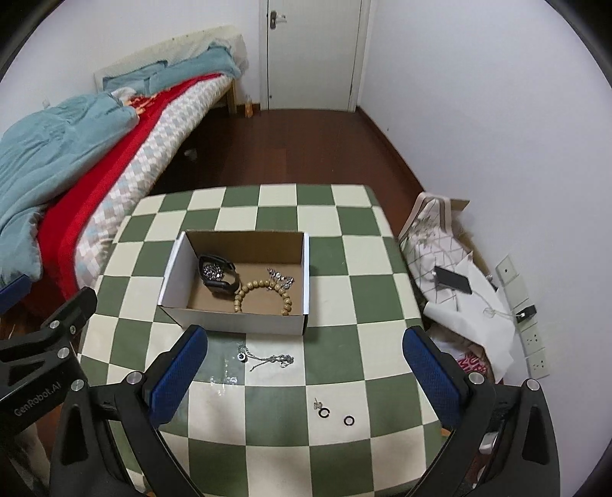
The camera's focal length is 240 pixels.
[request] What is the distance between the camera and the surface at (332, 367)? [millimetres] Roughly is fine.
[reply] 273 mm
[request] I'm trying to figure out how much farther back the surface at (367, 345) is than the surface at (256, 457). Any idea? [millimetres] Roughly is fine.
[reply] 92 mm
[request] Find the depth of the surface at (311, 176). [millimetres] Roughly is fine.
[reply] 1245 mm
[request] Please determine how far apart the surface at (256, 457) and the surface at (311, 176) are. [millimetres] Roughly is fine.
[reply] 1257 mm
[request] So how far away from us is the surface at (259, 95) in this picture? [millimetres] Roughly is fine.
[reply] 1765 mm
